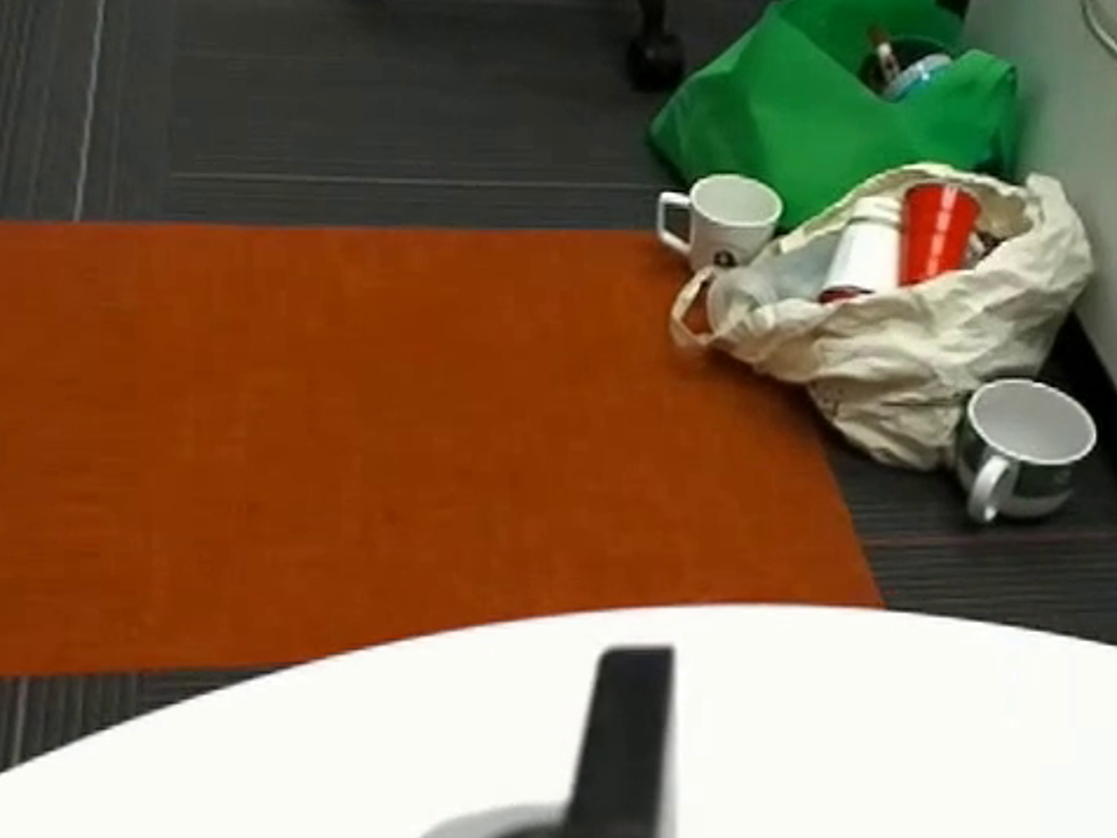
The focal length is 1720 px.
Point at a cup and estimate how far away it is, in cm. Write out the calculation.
Position in the image: (1026, 430)
Edge pixels: (982, 522), (1050, 385)
Size in the image = √((1050 − 982)² + (522 − 385)²) = 153 px
Physical size ≈ 14.4 cm
Depth = focal length × physical size ÷ size in the image = 1720 × 14.4 ÷ 153 = 161.9 cm
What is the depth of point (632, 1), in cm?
219.9
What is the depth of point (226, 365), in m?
1.561
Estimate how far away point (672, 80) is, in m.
2.028
